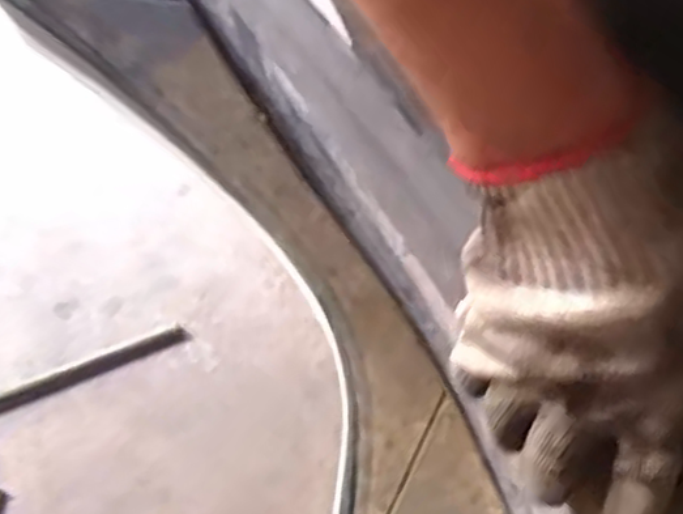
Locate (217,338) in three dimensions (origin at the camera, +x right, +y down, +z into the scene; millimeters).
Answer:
(-127, 84, 929)

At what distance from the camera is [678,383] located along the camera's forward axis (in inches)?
11.40

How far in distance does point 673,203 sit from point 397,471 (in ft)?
0.88

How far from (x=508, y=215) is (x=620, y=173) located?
0.04 metres

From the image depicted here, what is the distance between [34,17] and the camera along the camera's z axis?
50.7cm

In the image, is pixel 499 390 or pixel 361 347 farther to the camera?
pixel 361 347

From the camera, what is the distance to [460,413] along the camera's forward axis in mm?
495

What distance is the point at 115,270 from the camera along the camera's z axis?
979 millimetres

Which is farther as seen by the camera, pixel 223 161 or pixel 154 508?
pixel 154 508

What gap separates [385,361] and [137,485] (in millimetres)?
458

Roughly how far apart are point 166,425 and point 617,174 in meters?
0.70

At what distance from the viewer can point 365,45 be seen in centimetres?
36.6

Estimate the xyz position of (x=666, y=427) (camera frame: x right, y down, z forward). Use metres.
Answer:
(0.112, 0.059, 0.293)

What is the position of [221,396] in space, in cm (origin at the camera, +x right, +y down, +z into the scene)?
(-11.8, 14.0, 89.3)

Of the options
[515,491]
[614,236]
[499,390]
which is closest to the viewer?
[614,236]

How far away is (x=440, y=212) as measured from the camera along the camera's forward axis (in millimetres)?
372

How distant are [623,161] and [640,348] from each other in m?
0.06

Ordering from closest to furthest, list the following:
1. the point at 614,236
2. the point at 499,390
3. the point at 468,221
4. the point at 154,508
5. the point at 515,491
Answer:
the point at 614,236, the point at 499,390, the point at 468,221, the point at 515,491, the point at 154,508

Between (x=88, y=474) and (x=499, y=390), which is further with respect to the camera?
(x=88, y=474)

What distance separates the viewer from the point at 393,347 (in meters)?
0.50

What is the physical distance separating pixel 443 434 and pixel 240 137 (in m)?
0.20

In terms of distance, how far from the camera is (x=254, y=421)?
872 millimetres

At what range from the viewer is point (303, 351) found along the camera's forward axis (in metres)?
0.90
